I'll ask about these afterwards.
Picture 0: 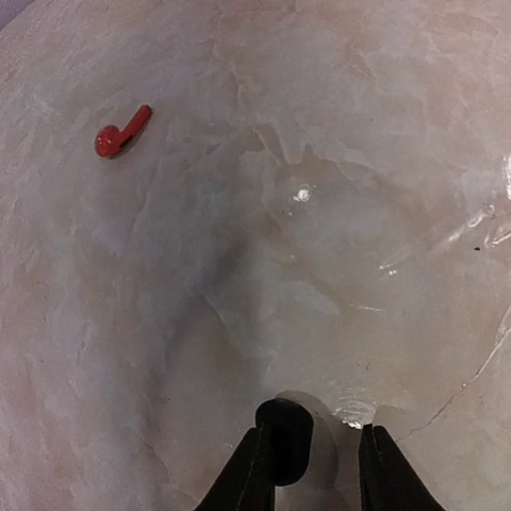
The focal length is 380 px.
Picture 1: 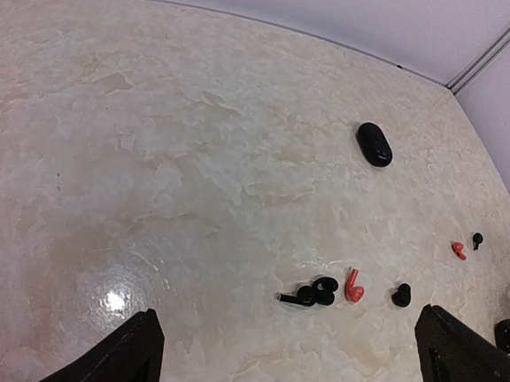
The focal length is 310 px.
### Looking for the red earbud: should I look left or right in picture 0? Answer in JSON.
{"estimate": "left"}

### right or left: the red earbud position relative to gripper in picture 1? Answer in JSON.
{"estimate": "right"}

